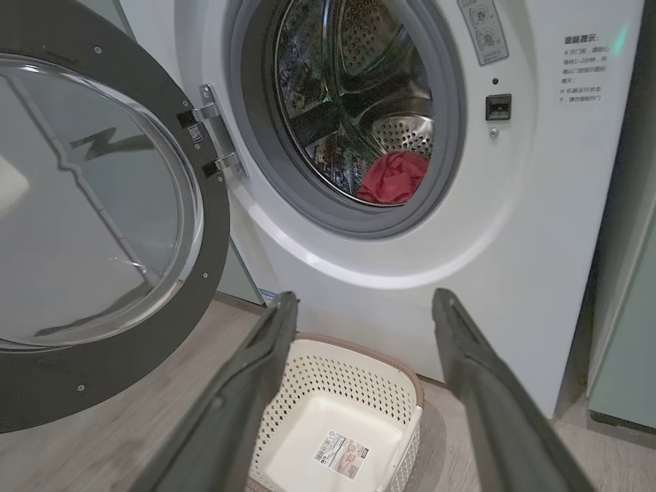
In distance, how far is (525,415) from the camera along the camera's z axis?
5.9 centimetres

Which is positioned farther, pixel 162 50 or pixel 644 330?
pixel 162 50

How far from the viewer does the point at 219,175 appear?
54.2 cm

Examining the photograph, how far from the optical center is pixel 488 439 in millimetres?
61

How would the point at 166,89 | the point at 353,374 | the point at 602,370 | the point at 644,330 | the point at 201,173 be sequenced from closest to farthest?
1. the point at 644,330
2. the point at 602,370
3. the point at 166,89
4. the point at 201,173
5. the point at 353,374

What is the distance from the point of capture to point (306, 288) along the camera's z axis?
0.645 meters

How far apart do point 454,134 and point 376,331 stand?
382 millimetres

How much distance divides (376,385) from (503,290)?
28.1 centimetres

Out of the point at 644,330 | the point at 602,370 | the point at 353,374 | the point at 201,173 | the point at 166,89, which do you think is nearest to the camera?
the point at 644,330

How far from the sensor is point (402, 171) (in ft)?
1.897

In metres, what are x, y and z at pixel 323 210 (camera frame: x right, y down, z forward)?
(-0.006, -0.055, 0.526)

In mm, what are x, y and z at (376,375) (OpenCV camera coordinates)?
(80, 212, 539)

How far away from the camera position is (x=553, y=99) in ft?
0.816

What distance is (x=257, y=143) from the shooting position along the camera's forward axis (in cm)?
51.2

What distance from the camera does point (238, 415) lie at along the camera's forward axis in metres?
0.066

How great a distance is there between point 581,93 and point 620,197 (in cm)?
13.5

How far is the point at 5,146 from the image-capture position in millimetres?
358

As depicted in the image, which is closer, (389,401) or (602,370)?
(602,370)

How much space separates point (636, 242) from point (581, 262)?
50mm

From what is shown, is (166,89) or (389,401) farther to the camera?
(389,401)

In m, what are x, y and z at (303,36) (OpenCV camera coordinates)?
(-0.047, -0.392, 0.626)

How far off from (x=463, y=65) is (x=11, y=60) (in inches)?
17.35

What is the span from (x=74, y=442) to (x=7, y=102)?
0.764 metres
